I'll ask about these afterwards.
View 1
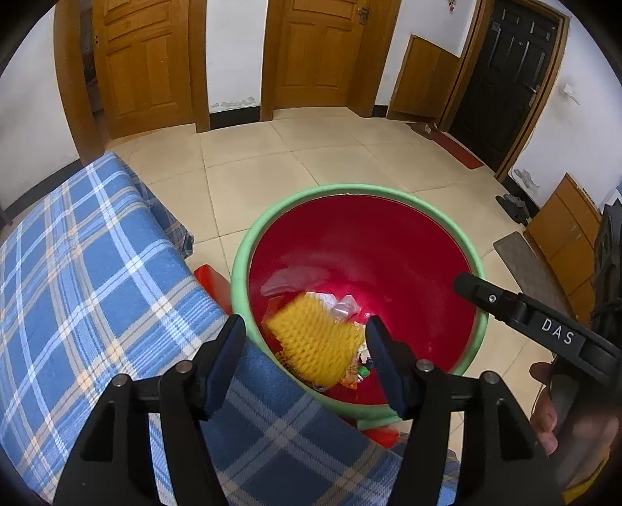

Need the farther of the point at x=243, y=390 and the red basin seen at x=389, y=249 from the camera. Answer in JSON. {"estimate": "red basin seen at x=389, y=249"}
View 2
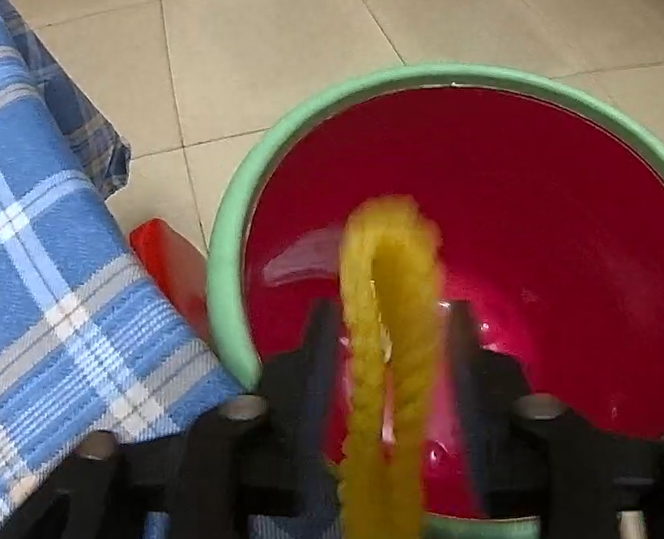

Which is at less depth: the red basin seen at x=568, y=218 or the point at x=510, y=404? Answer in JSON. {"estimate": "point at x=510, y=404"}
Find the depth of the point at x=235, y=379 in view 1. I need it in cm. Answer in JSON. {"estimate_cm": 11.4}
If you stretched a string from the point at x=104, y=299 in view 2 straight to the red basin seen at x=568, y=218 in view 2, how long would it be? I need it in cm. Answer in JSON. {"estimate_cm": 28.1}
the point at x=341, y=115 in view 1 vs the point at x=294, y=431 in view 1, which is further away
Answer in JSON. {"estimate": "point at x=341, y=115 in view 1"}
